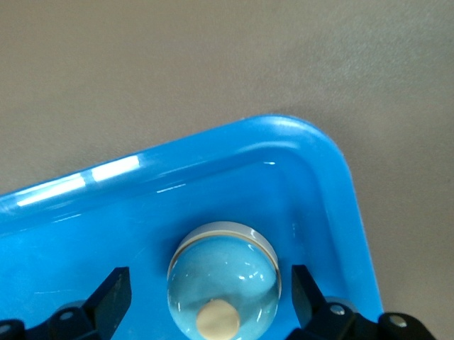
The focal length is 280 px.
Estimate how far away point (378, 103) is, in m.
0.14
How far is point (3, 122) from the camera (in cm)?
16.1
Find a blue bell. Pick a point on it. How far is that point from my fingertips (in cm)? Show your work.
Where the fingertips would meet: pixel (210, 270), depth: about 16.4 cm
Blue bell: pixel (223, 283), depth: about 12.7 cm
Forward = object depth - fingertip depth = 12.7 - 16.4 = -3.7 cm
Right of the fingertips: about 0.9 cm
Down from the fingertips: about -0.7 cm
Total distance = sqrt(forward^2 + right^2 + down^2) = sqrt((-3.7)^2 + 0.9^2 + (-0.7)^2) = 3.9 cm
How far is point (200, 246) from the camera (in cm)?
14.0
